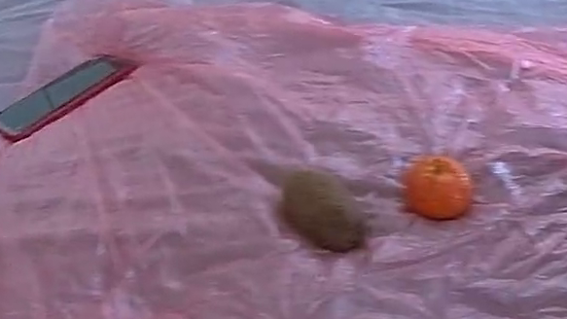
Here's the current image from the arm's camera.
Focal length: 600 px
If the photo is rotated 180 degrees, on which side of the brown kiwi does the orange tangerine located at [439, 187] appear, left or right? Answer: left
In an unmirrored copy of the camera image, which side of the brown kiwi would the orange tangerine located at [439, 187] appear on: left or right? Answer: right
